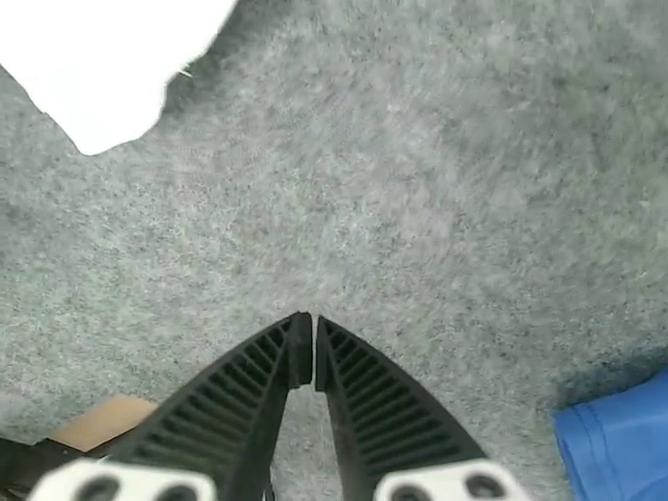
What's the camera's distance to the point at column 85, row 339?
1) 9.7 inches
2) 40.2 inches
3) 19.7 inches
4) 4.8 inches
1
What's the range from the camera to the blue shirt near column 616, row 449?
1) 4.9 inches
2) 17.4 inches
3) 9.3 inches
3
For this image, determine the depth of the point at column 663, row 82.
1) 1.8 inches
2) 3.8 inches
3) 7.7 inches
3
Depth to the point at column 542, row 268, please.
1) 9.0 inches
2) 4.2 inches
1
Give an estimate of the distance between the point at column 542, row 268 and the blue shirt near column 616, row 449.
1) 2.3 inches
2) 3.9 inches
3) 1.4 inches
2
